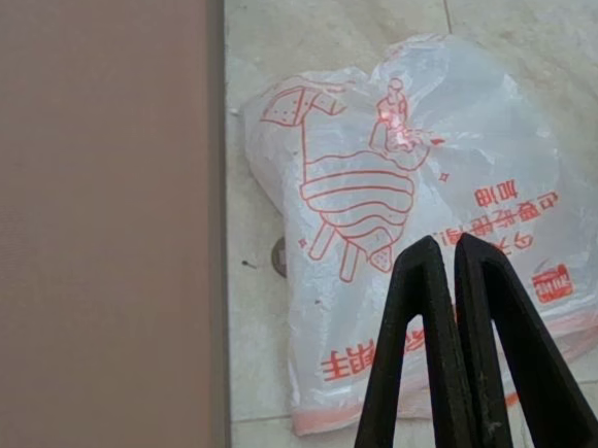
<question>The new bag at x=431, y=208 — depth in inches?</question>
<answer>29.1</answer>
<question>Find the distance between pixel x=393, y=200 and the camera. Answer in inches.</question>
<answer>28.8</answer>
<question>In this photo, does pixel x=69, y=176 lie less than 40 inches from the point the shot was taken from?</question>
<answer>Yes</answer>
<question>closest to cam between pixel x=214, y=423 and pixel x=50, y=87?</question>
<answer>pixel x=50, y=87</answer>
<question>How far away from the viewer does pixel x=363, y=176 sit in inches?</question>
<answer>28.1</answer>
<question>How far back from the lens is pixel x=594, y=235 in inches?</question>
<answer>26.6</answer>
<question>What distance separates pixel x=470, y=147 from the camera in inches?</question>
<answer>30.1</answer>
